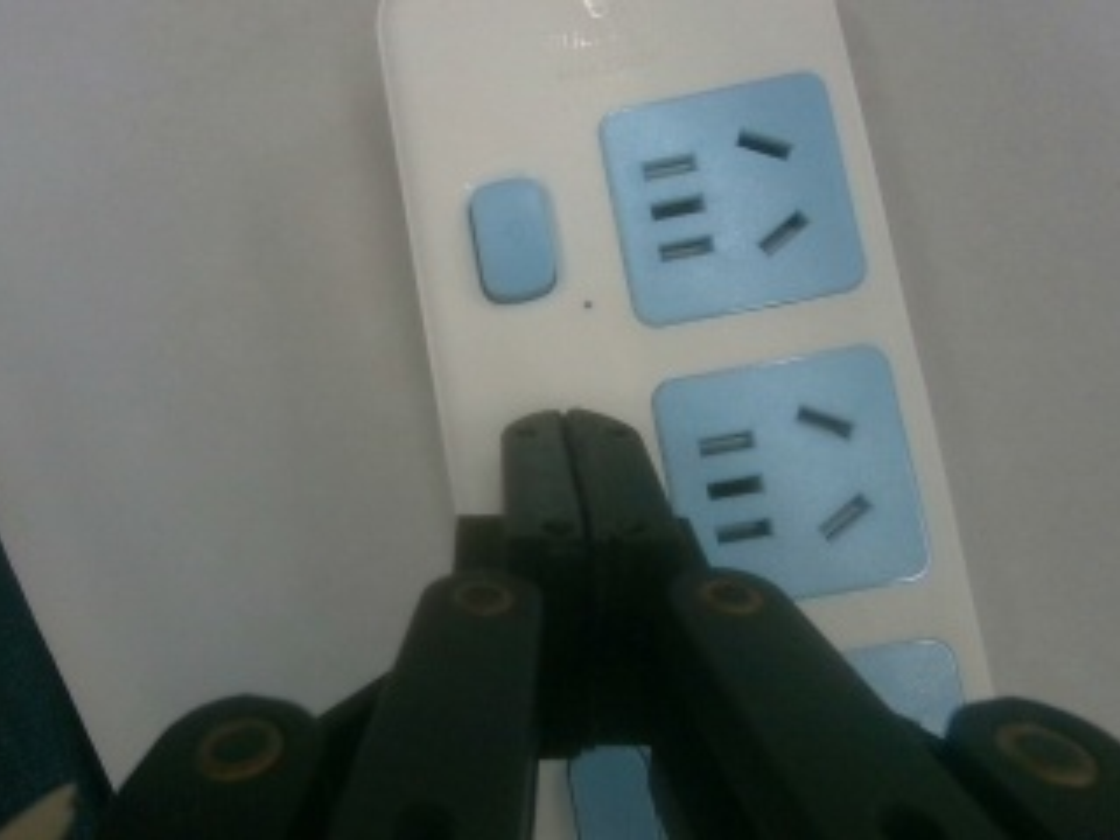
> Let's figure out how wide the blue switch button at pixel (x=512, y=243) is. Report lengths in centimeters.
That'd be about 1.2 centimeters.
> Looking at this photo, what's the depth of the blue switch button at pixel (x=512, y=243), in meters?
Roughly 0.113 meters.
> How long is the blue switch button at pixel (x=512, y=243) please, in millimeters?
It's 18 millimeters long.
